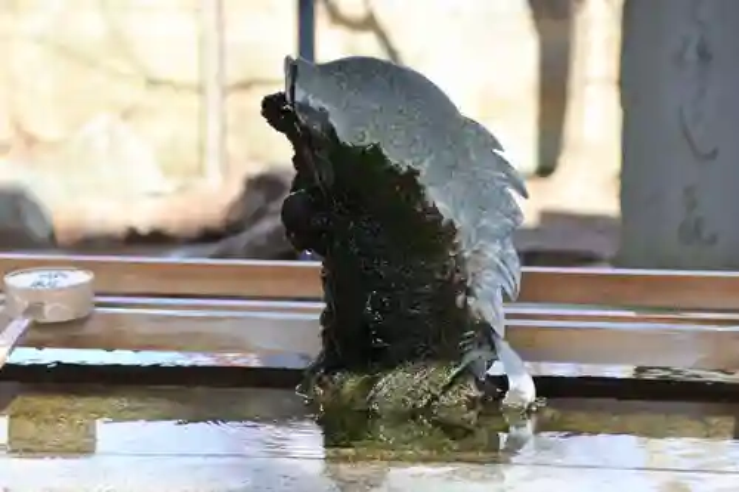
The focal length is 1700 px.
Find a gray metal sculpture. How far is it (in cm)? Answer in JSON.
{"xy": [402, 237], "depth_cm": 150.6}
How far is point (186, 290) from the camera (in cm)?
193.1
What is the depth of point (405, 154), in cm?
148.4
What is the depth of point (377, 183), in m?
1.486
